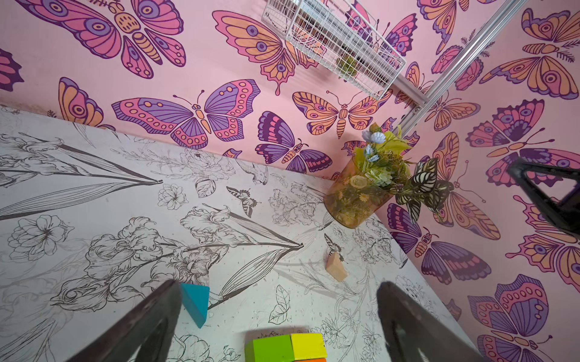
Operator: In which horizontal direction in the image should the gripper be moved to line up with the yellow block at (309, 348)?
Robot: right
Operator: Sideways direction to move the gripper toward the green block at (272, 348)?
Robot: left
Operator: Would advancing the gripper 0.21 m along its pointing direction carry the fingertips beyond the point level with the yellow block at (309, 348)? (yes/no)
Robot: Yes.
